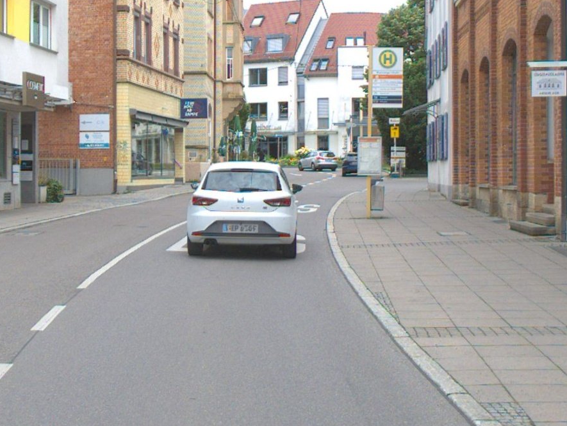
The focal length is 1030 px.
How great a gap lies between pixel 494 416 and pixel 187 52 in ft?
163

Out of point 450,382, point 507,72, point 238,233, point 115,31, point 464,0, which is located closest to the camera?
point 450,382

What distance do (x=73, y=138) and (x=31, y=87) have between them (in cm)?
1406

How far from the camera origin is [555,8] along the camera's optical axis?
1878 cm

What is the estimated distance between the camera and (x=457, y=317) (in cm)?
1040

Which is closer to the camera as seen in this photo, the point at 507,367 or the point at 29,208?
the point at 507,367

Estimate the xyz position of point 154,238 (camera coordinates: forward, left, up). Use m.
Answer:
(19.11, 2.40, -0.45)

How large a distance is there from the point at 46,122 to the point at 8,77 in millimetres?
12689

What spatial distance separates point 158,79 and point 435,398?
1487 inches

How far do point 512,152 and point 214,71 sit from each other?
36.2 metres

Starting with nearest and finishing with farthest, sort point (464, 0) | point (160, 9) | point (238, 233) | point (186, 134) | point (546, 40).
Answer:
point (238, 233) < point (546, 40) < point (464, 0) < point (160, 9) < point (186, 134)

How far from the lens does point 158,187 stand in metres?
42.4

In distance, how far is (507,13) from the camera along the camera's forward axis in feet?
76.6

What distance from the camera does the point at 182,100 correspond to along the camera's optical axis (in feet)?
157

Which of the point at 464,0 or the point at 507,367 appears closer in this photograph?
the point at 507,367

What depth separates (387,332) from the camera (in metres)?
9.78

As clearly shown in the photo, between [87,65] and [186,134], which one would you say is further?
[186,134]

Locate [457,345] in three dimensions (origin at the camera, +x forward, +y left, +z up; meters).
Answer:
(8.90, -1.45, -1.06)

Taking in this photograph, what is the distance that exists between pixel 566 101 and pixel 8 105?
14350 mm

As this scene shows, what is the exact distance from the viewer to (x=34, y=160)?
32.0m

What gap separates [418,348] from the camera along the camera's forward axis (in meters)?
8.91

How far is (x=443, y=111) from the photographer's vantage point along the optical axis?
3388cm

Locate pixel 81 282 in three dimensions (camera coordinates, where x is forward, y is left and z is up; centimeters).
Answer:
(1270, 250, -82)
